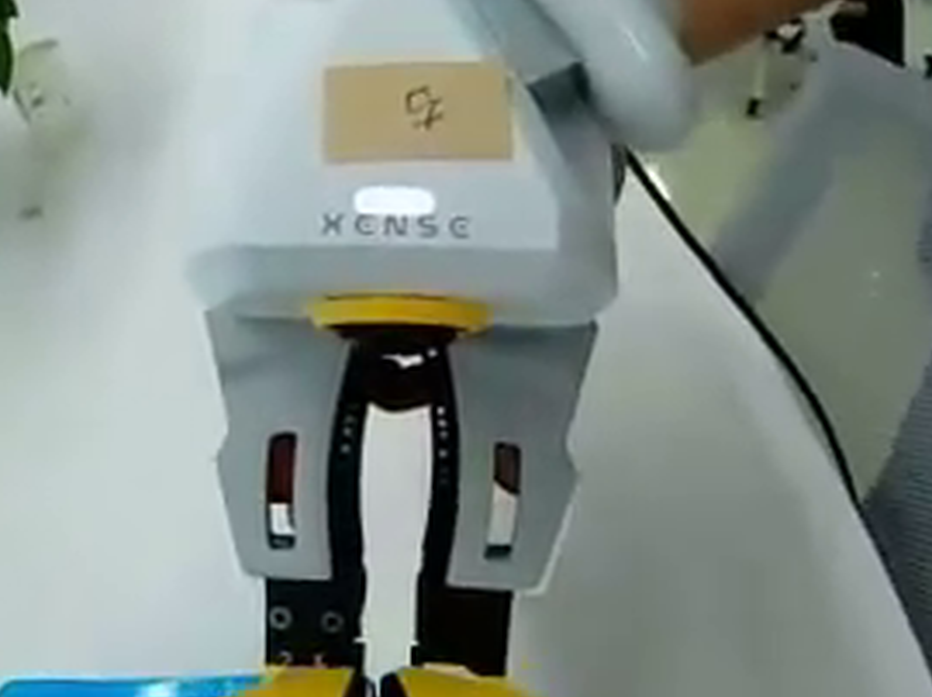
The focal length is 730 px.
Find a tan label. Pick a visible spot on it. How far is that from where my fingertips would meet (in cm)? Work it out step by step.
Where the fingertips would meet: at (393, 683), depth ~ 11.6 cm
Tan label: at (391, 112), depth ~ 9.5 cm
Forward = object depth - fingertip depth = 9.5 - 11.6 = -2.1 cm
Right of the fingertips ~ -0.1 cm
Down from the fingertips ~ -9.0 cm
Straight-line distance = sqrt(forward**2 + right**2 + down**2) = sqrt((-2.1)**2 + (-0.1)**2 + (-9.0)**2) = 9.2 cm
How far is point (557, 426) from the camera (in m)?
0.16
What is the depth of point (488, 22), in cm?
10.0
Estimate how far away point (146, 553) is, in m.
0.33
